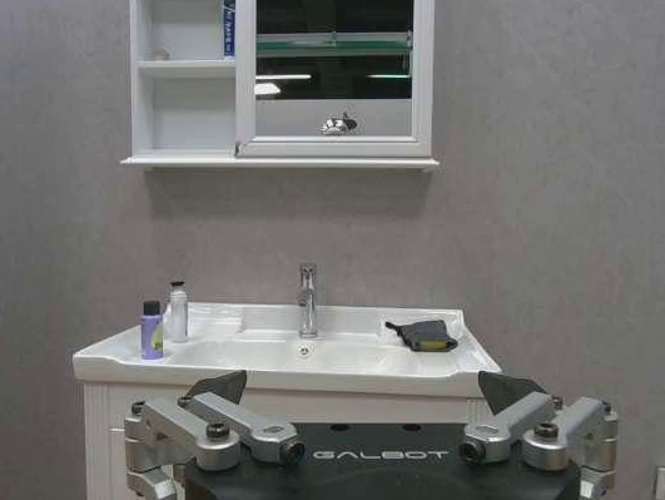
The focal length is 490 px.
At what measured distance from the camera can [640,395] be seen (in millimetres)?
1284

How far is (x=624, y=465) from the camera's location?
1196 mm

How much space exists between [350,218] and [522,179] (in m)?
0.467

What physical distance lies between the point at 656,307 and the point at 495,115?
2.186 feet

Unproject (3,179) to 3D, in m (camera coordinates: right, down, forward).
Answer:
(-0.940, -0.200, 1.405)

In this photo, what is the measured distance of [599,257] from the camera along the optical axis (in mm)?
1278

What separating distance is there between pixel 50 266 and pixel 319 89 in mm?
914

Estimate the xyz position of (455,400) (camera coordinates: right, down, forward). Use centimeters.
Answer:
(21.8, 26.7, 85.4)

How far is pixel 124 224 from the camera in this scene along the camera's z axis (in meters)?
1.380

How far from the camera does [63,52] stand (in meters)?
1.369

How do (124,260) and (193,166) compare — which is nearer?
(193,166)

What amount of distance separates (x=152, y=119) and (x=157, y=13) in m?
0.281

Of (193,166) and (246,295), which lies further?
(246,295)

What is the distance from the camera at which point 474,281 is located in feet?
4.294

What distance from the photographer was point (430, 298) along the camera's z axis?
4.332ft

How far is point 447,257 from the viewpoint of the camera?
1.311 meters

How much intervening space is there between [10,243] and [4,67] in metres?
0.495

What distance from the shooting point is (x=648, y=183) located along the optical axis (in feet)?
4.125

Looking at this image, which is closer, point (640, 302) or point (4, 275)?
point (640, 302)

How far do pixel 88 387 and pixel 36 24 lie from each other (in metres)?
1.056

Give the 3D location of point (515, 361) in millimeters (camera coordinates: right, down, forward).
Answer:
(498, 304, 1309)
